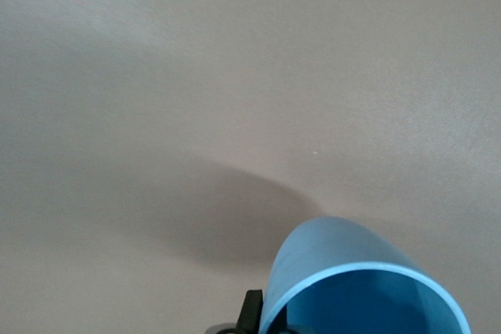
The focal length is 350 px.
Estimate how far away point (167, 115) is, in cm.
22.1
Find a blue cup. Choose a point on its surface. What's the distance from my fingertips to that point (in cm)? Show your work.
Where the fingertips would meet: at (265, 324), depth ≈ 16.4 cm
Blue cup: at (342, 282), depth ≈ 22.3 cm
Forward = object depth - fingertip depth = 22.3 - 16.4 = 5.9 cm
Right of the fingertips ≈ 4.6 cm
Down from the fingertips ≈ -0.6 cm
Straight-line distance = sqrt(forward^2 + right^2 + down^2) = sqrt(5.9^2 + 4.6^2 + (-0.6)^2) = 7.5 cm
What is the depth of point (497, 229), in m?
0.25
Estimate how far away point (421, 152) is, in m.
0.23
